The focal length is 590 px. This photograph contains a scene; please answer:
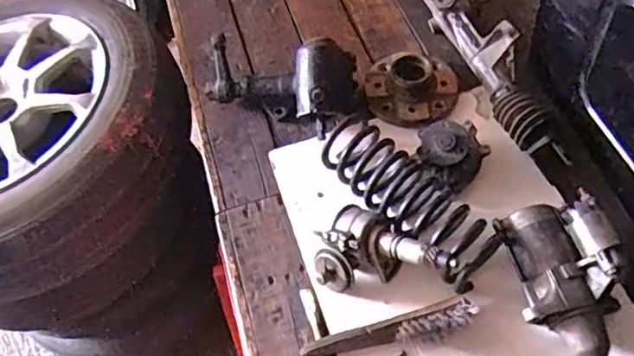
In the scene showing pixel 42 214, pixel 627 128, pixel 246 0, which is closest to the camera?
pixel 627 128

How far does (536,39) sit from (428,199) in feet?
0.93

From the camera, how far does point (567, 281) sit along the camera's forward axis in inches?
26.34

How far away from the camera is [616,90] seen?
0.73 metres

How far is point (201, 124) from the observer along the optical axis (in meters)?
0.94

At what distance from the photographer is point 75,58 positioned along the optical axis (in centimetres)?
101.3

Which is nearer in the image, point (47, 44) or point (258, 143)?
point (258, 143)

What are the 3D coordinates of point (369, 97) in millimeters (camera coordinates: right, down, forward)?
(80, -123, 881)

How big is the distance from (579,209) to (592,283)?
8.7cm

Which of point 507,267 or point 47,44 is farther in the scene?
point 47,44

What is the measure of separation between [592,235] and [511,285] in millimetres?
127

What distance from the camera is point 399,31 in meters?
0.99

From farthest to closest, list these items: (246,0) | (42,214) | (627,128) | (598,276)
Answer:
(246,0) > (42,214) > (627,128) > (598,276)

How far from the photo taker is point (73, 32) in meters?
1.06

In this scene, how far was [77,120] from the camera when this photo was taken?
92.3 centimetres

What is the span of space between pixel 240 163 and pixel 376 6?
37.8 cm

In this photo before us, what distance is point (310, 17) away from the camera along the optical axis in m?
1.01

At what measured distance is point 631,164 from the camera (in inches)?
29.33

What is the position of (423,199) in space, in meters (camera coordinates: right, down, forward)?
(0.140, 0.028, 0.773)

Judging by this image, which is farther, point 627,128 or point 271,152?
point 271,152

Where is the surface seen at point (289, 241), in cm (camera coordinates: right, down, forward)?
(-3.7, 8.5, 79.3)

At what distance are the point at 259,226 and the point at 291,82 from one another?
224mm

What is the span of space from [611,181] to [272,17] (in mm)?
604
